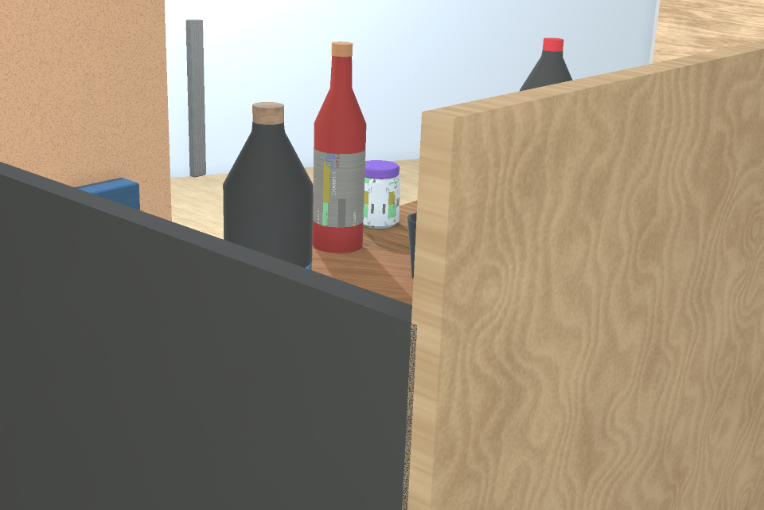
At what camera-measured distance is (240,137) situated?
426.0 cm

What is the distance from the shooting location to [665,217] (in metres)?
0.727

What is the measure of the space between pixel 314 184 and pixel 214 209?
2362 millimetres

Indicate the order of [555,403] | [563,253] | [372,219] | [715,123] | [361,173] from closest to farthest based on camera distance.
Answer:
[563,253], [555,403], [715,123], [361,173], [372,219]

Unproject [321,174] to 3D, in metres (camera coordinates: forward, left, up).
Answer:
(1.484, 0.088, 0.116)

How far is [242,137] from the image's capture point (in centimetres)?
426.3

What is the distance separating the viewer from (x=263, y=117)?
3.180ft

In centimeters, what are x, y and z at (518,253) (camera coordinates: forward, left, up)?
(58.1, -7.7, 0.1)

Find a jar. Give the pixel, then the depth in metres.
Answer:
[381,194], 1.617 metres

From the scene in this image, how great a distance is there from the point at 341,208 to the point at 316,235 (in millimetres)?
63

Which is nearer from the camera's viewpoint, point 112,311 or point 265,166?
point 112,311

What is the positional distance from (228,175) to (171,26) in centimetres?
318.7

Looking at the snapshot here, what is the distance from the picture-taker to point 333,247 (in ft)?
4.958

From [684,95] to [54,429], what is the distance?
21.78 inches

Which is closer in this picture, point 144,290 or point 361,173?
point 144,290

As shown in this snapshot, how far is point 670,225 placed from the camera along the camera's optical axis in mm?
737

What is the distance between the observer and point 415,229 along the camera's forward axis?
4.541 ft

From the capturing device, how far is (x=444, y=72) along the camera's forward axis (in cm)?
455.7
